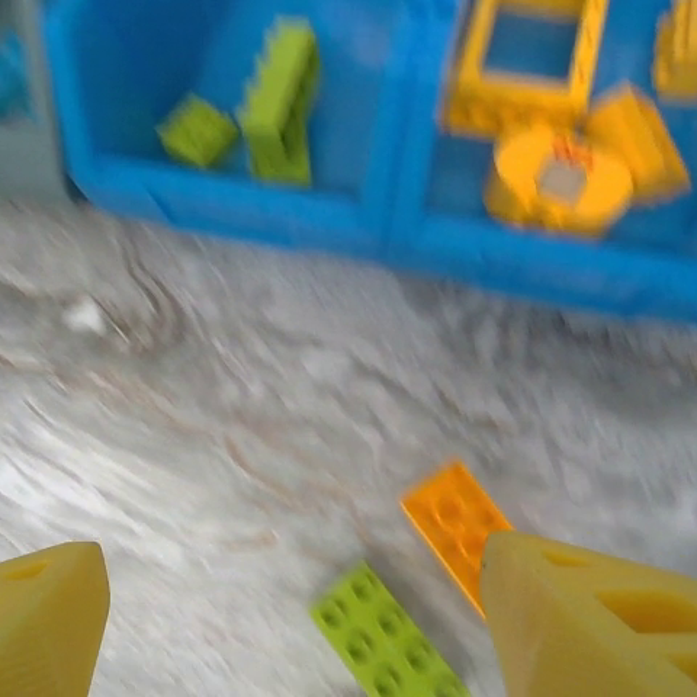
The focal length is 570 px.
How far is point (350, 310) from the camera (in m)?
0.291
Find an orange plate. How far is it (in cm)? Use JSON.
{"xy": [459, 516], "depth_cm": 23.3}
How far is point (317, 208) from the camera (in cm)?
24.8
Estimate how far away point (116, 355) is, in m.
0.298
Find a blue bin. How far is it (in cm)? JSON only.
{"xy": [256, 196], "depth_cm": 25.3}
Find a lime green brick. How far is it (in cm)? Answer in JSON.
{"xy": [386, 632], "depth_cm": 22.5}
